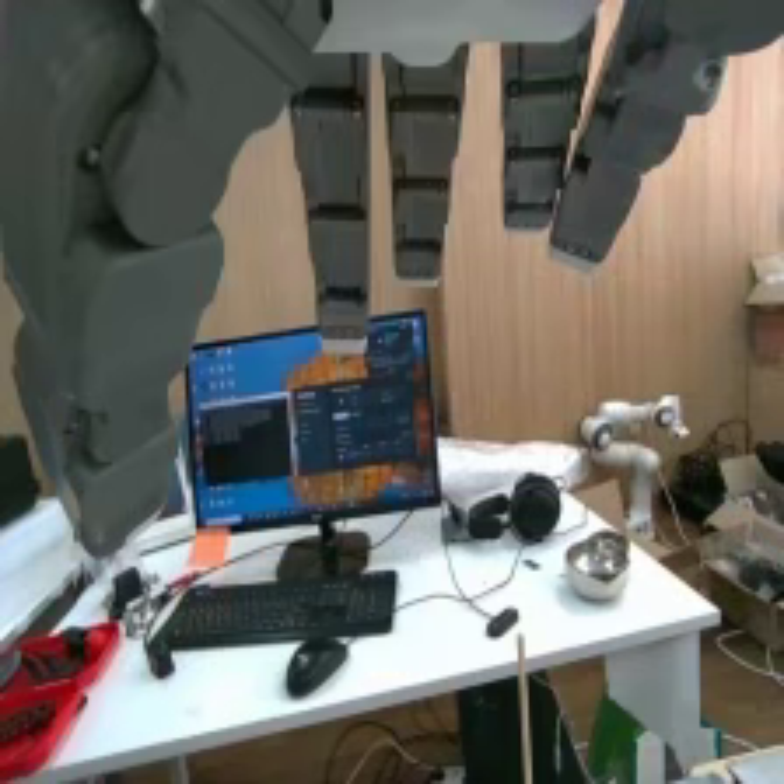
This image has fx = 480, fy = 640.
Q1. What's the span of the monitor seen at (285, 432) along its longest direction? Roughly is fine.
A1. 528 millimeters

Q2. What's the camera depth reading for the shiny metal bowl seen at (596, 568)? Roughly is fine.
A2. 821 millimeters

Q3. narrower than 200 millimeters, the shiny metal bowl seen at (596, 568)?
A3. yes

